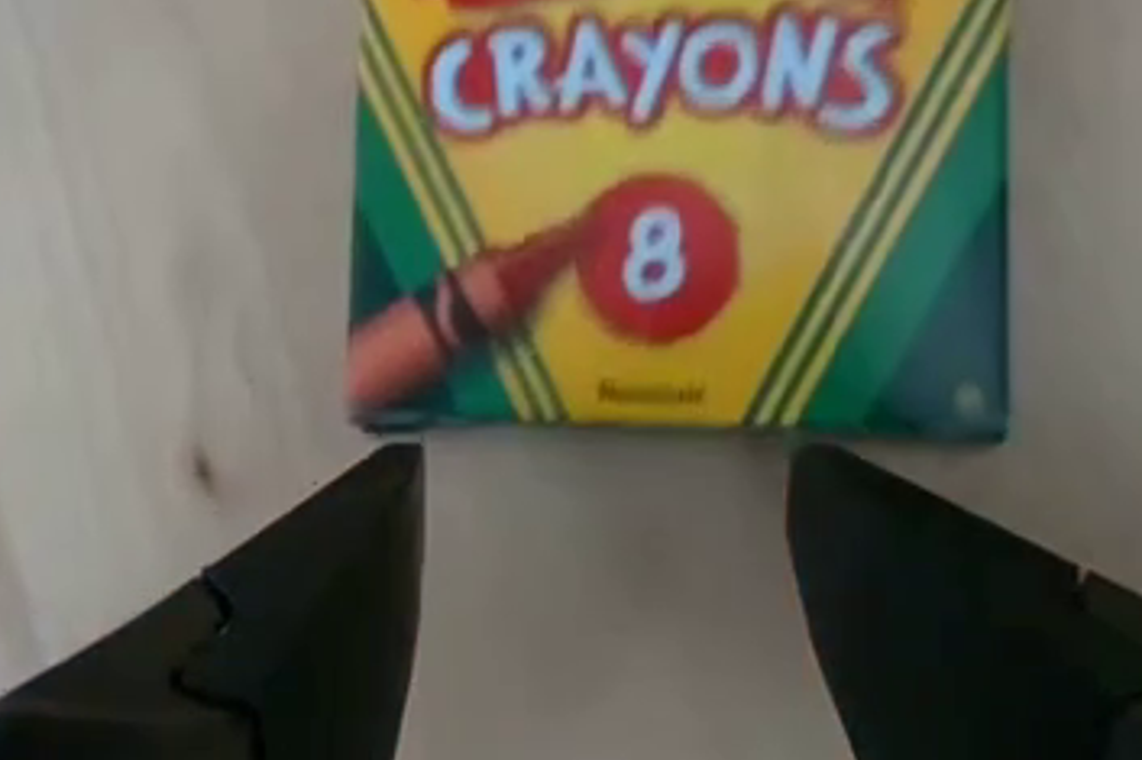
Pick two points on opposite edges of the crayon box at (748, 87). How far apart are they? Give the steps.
Real span ≈ 7.0 cm
Endpoints: (360, 87), (1007, 87)
Span in the image = 1007 − 360 = 647 px
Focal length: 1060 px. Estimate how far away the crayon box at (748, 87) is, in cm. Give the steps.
Distance from the camera = focal length × real span ÷ span in the image = 1060 × 7.0 ÷ 647 = 11.5 cm
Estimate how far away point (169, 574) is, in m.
0.133
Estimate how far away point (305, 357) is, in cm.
13.1
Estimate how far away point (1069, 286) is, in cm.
11.4
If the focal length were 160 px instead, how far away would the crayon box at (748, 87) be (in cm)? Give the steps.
Distance from the camera = focal length × real span ÷ span in the image = 160 × 7.0 ÷ 647 = 1.7 cm
